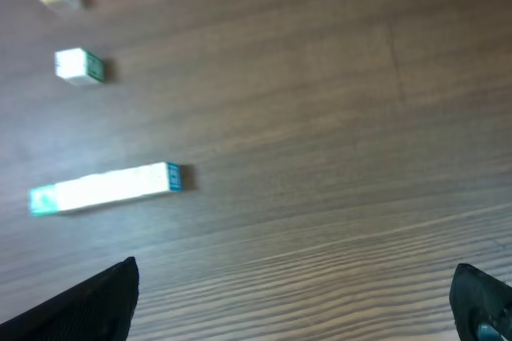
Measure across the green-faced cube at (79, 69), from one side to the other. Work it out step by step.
True span ≈ 3.9 cm
Opposite edges: (79, 48), (79, 84)
Span in the image = 84 - 48 = 36 px
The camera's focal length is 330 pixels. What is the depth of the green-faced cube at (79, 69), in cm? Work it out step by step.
Depth = focal length · true span / span in the image = 330 · 3.9 / 36 = 35.8 cm
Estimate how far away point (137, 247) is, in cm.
35.0
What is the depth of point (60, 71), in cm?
35.2
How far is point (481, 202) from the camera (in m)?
0.327
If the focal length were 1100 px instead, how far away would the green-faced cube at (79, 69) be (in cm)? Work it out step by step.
Depth = focal length · true span / span in the image = 1100 · 3.9 / 36 = 119.2 cm
